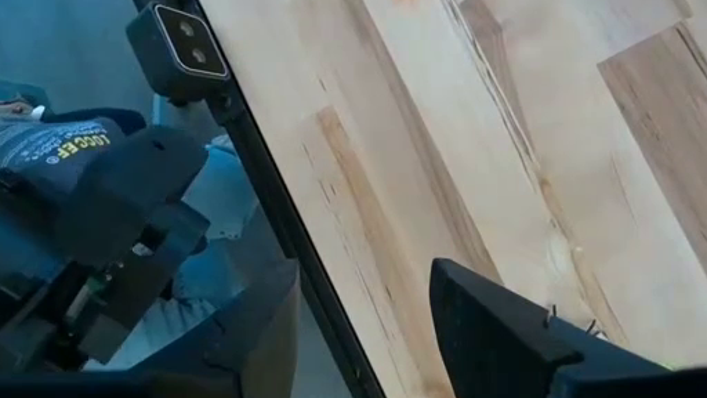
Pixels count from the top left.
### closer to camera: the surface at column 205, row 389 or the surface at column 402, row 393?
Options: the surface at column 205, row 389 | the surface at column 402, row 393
the surface at column 205, row 389

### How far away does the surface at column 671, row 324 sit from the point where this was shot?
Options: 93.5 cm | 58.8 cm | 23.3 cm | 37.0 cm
23.3 cm

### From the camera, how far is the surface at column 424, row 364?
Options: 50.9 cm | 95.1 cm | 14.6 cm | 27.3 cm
27.3 cm

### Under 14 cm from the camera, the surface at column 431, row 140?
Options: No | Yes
No

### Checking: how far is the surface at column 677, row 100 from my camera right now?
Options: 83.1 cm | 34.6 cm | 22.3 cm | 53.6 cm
22.3 cm

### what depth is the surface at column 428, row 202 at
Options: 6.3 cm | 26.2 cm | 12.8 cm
26.2 cm

